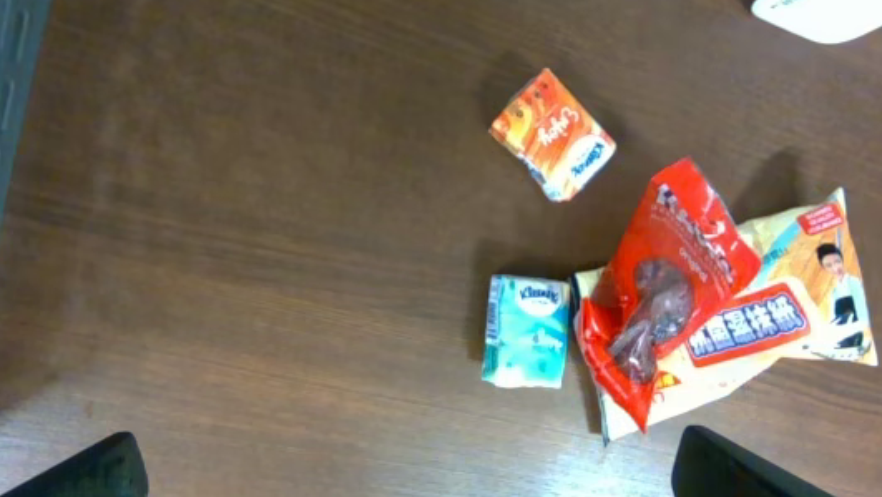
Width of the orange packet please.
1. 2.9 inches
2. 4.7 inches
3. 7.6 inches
1
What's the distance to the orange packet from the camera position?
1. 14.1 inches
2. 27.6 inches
1
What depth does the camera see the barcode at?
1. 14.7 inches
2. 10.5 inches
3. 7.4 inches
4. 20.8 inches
1
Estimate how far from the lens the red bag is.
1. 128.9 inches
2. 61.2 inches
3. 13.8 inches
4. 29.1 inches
3
